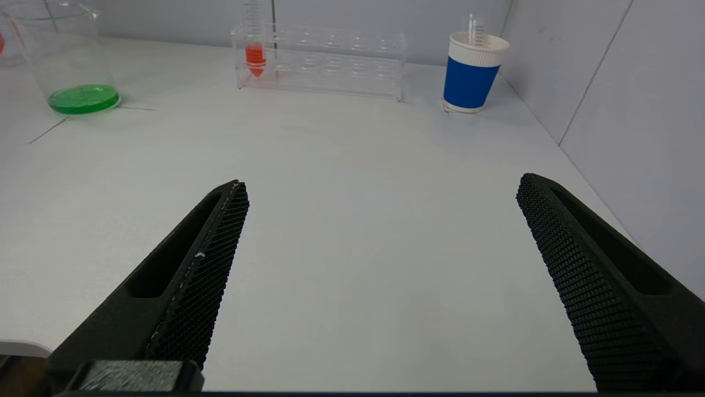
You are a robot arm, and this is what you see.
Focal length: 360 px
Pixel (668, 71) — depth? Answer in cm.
29.9
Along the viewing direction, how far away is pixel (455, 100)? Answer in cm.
49.8
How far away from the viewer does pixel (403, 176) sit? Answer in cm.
37.3
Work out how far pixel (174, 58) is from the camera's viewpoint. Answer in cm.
59.0
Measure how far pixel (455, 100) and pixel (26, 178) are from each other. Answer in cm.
48.8
